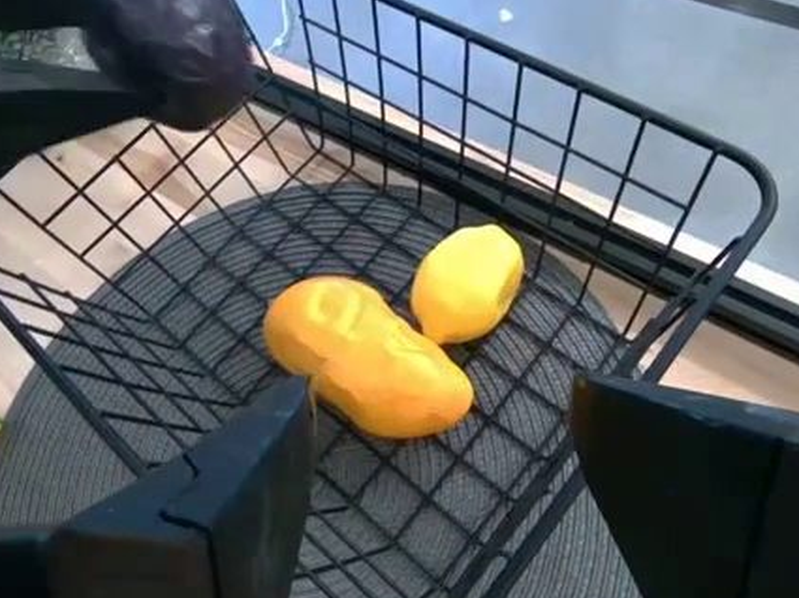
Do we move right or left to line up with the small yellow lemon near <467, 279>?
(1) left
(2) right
(2) right
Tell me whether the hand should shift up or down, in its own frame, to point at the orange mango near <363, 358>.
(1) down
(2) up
(1) down
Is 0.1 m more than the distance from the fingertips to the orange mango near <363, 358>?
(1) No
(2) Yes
(1) No
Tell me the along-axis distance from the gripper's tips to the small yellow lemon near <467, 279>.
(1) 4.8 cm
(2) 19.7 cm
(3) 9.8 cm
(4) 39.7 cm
(2) 19.7 cm
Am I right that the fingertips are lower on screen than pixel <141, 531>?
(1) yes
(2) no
(2) no
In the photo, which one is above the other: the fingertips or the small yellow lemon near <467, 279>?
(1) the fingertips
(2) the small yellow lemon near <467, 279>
(2) the small yellow lemon near <467, 279>
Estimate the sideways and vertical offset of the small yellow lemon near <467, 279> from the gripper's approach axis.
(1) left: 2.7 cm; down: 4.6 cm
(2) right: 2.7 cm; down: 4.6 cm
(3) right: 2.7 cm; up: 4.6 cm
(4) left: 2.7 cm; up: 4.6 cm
(2) right: 2.7 cm; down: 4.6 cm
